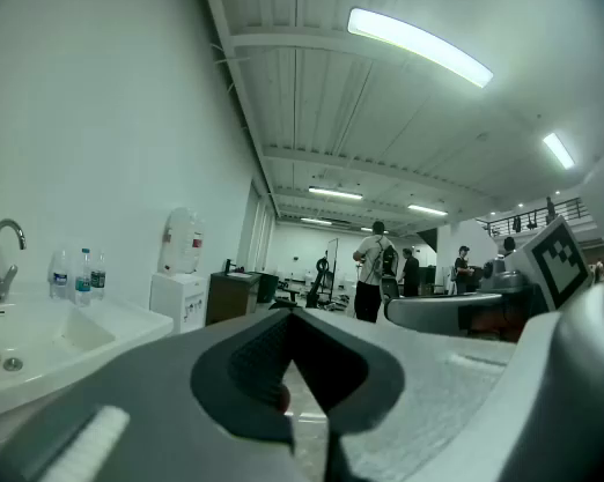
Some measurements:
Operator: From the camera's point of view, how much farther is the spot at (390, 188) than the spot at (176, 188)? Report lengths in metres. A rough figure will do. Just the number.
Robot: 2.5
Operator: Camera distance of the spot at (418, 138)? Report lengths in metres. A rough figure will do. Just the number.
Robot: 1.9
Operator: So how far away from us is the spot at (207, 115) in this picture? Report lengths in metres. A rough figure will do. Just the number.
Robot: 1.2
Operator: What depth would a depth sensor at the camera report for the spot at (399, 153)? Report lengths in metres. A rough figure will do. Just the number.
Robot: 2.4
